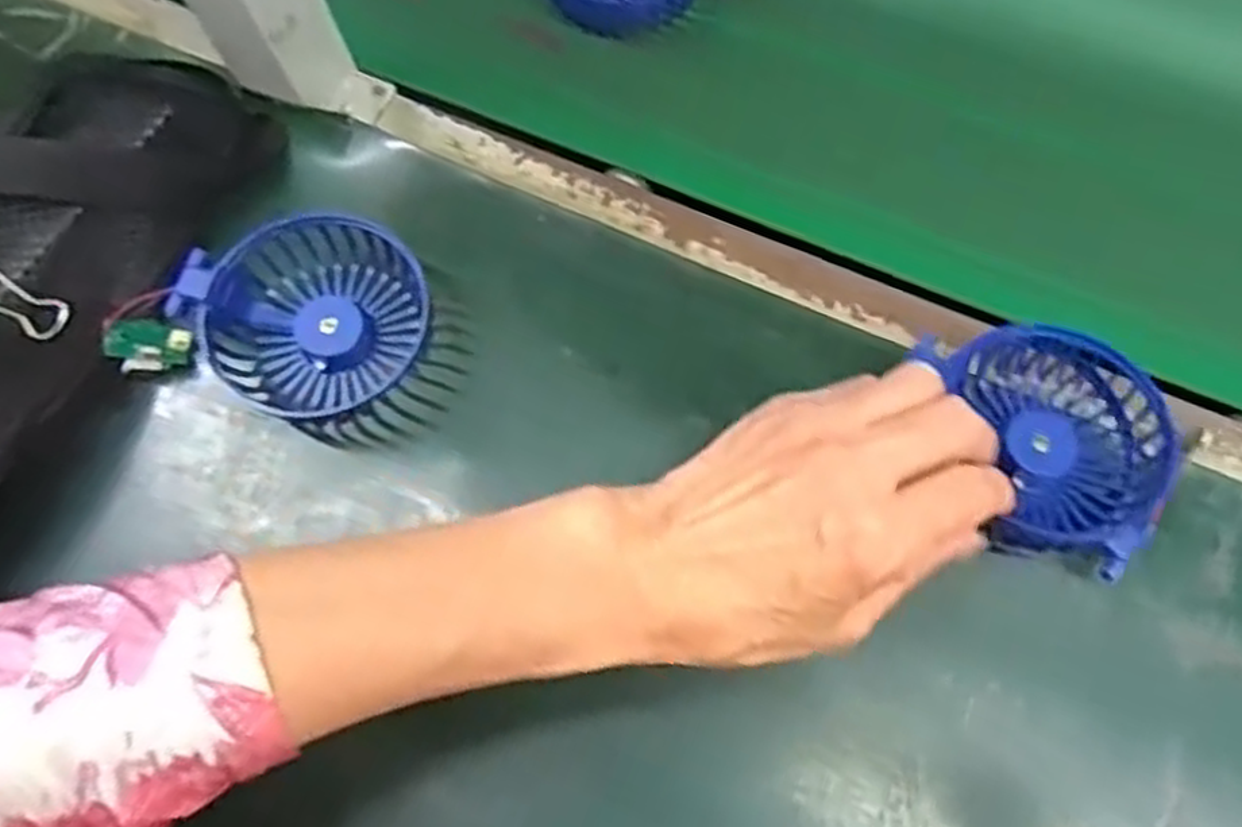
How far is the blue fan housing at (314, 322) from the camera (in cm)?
39.6
